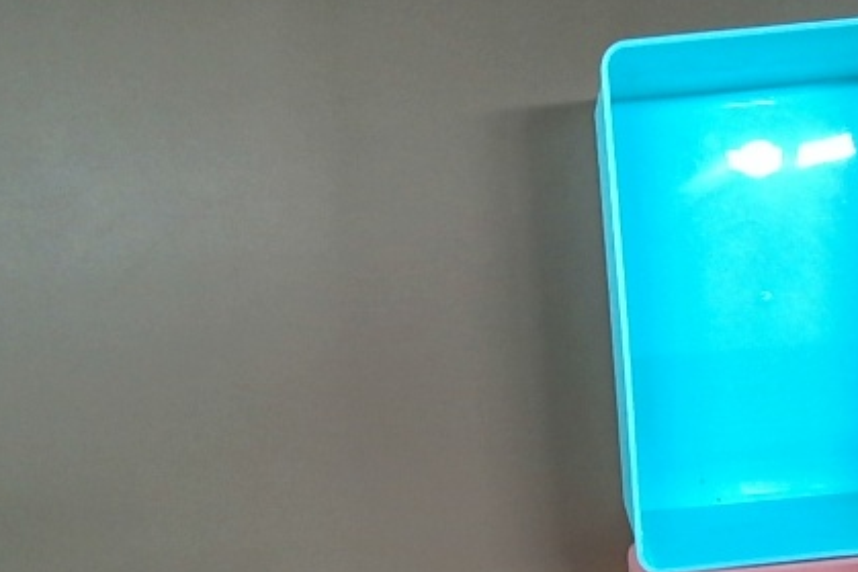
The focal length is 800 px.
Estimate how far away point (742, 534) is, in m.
0.54
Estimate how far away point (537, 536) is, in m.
0.59
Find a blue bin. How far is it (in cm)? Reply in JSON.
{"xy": [813, 179], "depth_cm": 56.1}
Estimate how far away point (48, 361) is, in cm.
57.7
